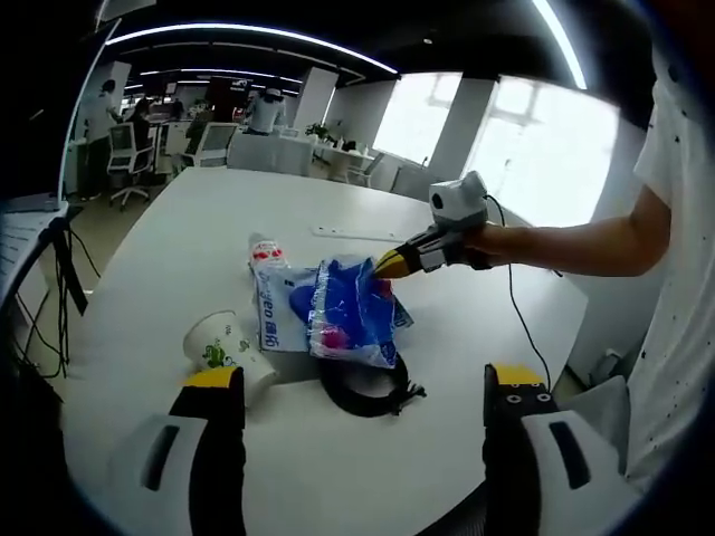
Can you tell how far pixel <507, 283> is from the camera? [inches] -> Roughly 28.3 inches
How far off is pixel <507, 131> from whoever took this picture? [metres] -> Roughly 2.124 metres
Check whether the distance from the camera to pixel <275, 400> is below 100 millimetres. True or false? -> False
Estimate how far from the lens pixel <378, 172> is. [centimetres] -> Roughly 418.5 centimetres
